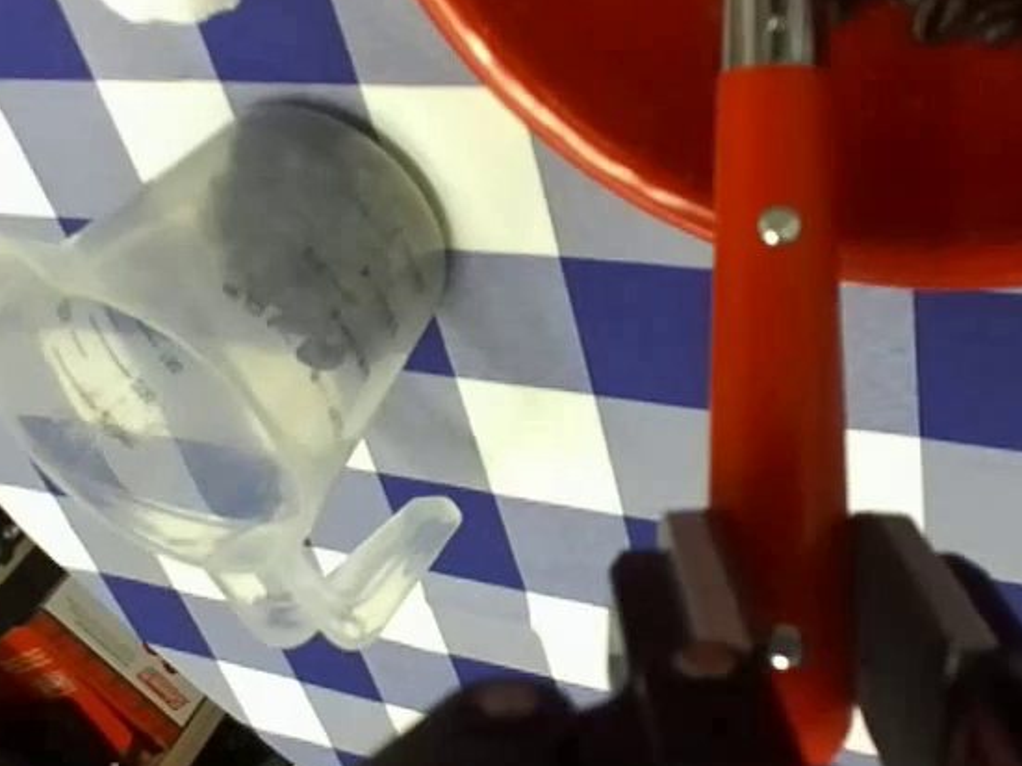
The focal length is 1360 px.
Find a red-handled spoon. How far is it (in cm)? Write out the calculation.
Position in the image: (776, 342)
Opposite edges: (715, 286), (839, 283)
Size in the image = √((839 − 715)² + (286 − 283)²) = 124 px
Actual size ≈ 1.5 cm
Depth = focal length × actual size ÷ size in the image = 1360 × 1.5 ÷ 124 = 16.5 cm
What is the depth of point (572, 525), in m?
0.384
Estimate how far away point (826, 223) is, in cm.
16.2
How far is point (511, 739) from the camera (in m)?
0.113
